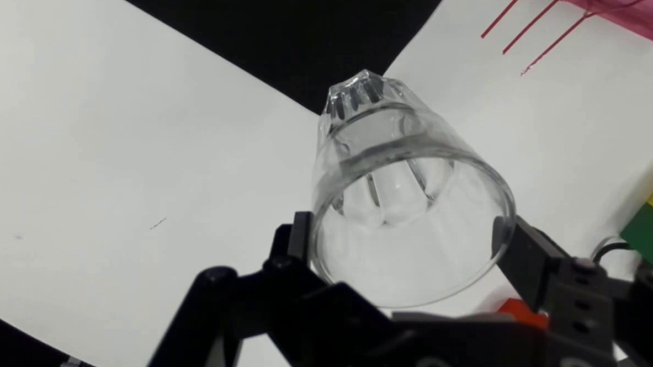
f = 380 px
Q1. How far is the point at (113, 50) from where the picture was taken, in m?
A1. Approximately 0.26 m.

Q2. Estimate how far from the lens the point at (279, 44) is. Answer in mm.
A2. Roughly 268 mm.

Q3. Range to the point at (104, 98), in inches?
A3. 11 in or so.

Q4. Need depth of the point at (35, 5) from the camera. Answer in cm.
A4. 24 cm.

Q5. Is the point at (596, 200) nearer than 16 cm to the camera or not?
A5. no

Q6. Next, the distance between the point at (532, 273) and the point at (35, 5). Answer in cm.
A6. About 31 cm apart.

